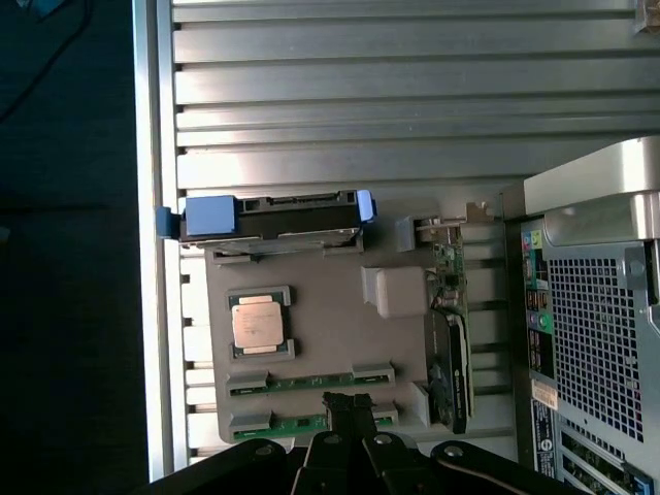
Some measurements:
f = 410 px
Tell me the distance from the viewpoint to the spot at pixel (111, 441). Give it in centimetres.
117.4 cm
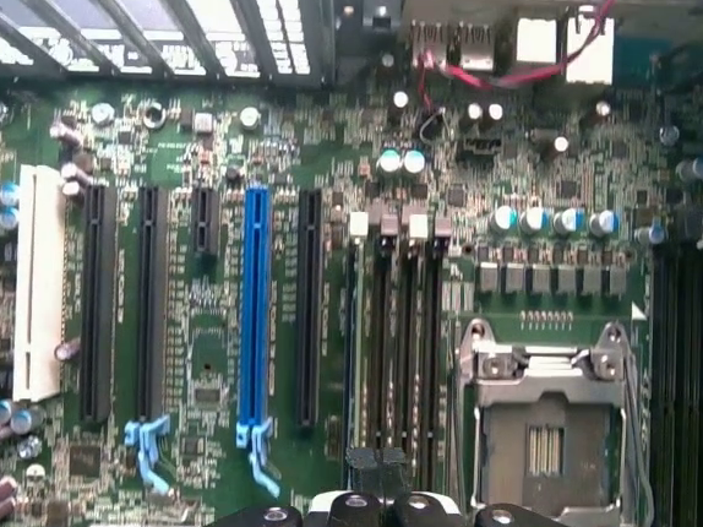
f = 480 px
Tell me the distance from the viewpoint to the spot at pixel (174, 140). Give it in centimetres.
19.4 cm
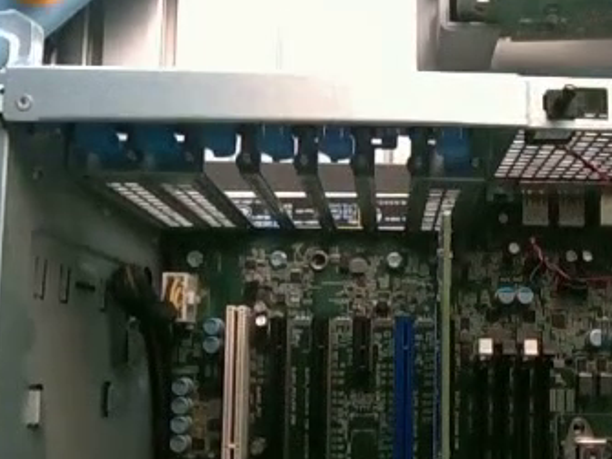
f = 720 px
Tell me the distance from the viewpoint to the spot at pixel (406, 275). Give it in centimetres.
36.3 cm
